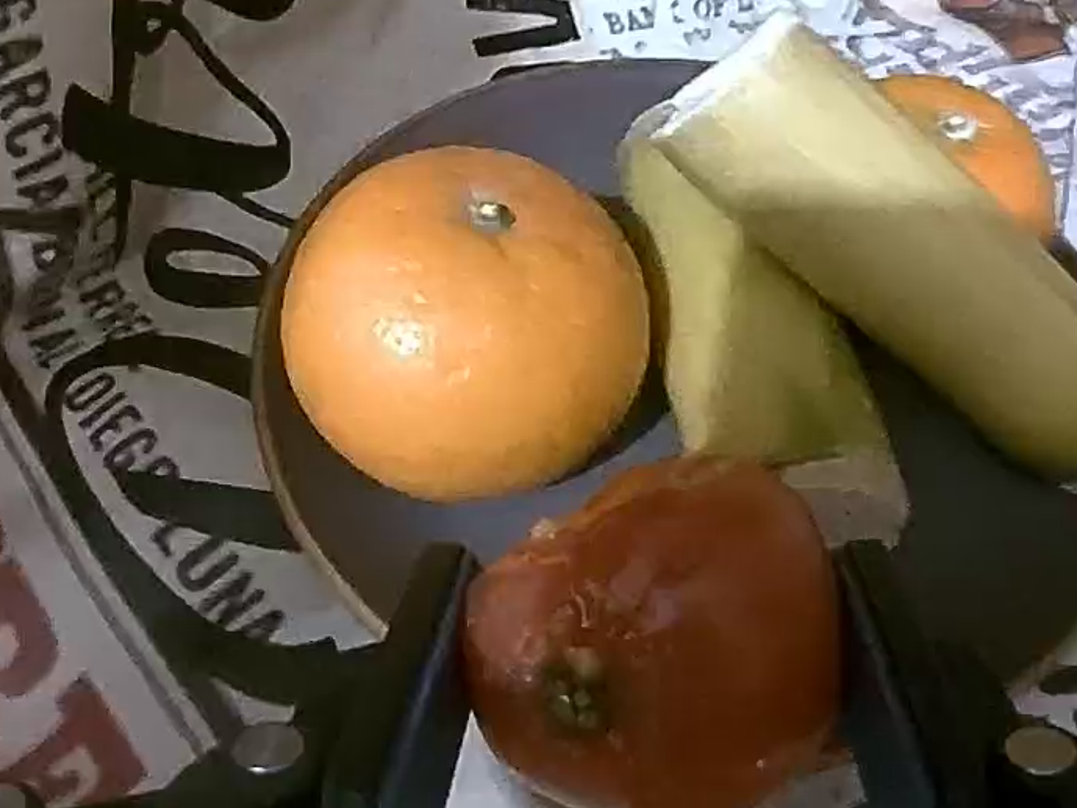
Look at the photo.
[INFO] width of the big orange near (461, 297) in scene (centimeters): 6
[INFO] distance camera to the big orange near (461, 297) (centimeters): 15
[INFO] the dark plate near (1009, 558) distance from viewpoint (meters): 0.17
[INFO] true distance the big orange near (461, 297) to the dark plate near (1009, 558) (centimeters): 11
